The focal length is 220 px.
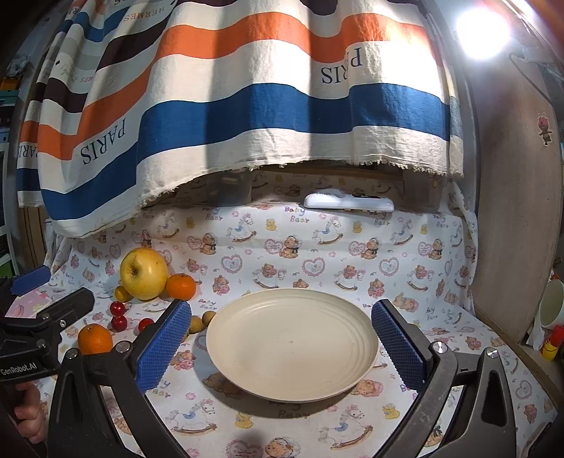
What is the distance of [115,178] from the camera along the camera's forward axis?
263mm

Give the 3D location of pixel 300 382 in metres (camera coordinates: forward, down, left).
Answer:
(0.176, 0.141, -0.018)

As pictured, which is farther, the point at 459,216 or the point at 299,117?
the point at 459,216

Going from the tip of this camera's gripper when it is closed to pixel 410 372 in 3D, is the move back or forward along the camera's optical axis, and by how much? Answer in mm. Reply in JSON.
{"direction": "back", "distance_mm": 69}

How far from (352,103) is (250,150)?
0.165 m

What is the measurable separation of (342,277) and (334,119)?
26.7 cm

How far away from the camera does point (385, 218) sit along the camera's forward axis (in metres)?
0.317

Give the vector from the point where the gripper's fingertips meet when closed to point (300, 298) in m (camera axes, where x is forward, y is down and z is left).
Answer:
(0.182, 0.053, -0.026)

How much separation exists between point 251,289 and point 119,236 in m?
0.290

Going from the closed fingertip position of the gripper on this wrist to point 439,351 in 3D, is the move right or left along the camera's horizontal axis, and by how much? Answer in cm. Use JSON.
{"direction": "right", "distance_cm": 5.7}

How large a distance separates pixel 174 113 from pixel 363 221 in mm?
307

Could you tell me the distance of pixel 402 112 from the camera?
215mm

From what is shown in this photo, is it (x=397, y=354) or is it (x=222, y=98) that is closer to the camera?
(x=397, y=354)

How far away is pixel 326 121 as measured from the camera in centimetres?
32.3

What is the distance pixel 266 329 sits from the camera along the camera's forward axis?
255 millimetres

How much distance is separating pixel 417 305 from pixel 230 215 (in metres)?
0.347

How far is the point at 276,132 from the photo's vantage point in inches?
9.67

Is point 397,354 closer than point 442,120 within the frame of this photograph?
Yes

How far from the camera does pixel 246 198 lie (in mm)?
355

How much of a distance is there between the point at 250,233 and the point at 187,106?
0.683 ft

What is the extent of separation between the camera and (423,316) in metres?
0.299

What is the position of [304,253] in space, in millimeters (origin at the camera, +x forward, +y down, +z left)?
(337, 25, -34)

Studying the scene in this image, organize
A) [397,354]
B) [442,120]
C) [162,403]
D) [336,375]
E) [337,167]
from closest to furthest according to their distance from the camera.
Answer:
[397,354]
[162,403]
[336,375]
[442,120]
[337,167]

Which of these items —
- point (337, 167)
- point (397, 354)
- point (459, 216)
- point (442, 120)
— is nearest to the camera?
point (397, 354)

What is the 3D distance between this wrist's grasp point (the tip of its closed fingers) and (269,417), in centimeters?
12.1

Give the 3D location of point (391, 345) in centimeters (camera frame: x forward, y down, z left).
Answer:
(7.9, 4.8, -4.9)

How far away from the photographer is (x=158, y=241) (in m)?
0.343
